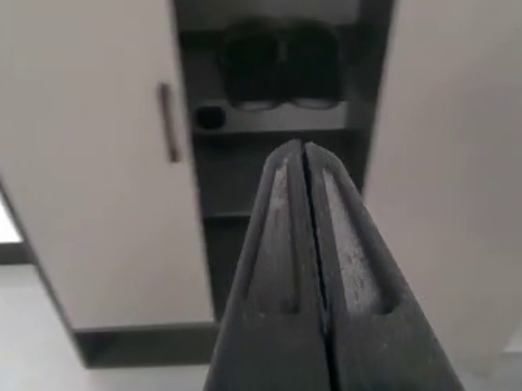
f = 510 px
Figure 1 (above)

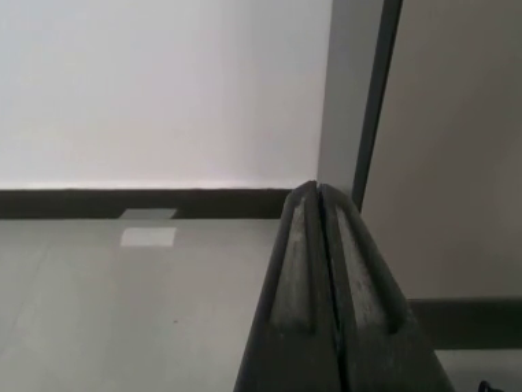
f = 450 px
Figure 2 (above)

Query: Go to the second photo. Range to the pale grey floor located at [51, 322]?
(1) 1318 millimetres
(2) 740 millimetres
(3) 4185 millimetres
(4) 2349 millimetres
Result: 2
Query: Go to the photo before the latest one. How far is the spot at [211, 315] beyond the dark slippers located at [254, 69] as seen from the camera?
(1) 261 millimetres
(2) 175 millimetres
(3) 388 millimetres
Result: 1
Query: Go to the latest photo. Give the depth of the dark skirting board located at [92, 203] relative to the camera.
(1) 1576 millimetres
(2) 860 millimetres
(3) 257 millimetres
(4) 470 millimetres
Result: 2
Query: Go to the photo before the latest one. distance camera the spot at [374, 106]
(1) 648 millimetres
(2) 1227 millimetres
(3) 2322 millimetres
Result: 1
